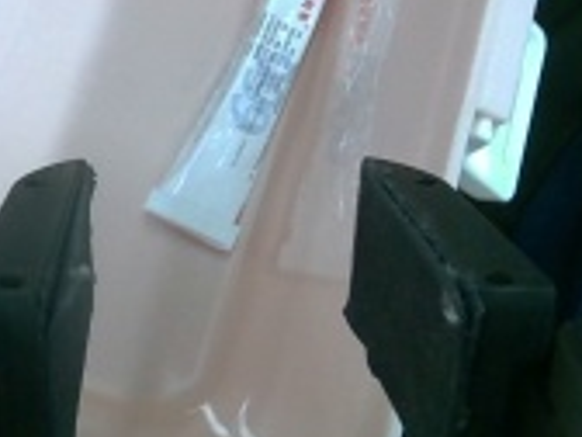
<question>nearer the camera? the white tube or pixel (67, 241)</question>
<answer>pixel (67, 241)</answer>
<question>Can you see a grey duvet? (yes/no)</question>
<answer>no</answer>
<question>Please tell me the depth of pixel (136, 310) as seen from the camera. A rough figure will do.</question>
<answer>259 mm</answer>
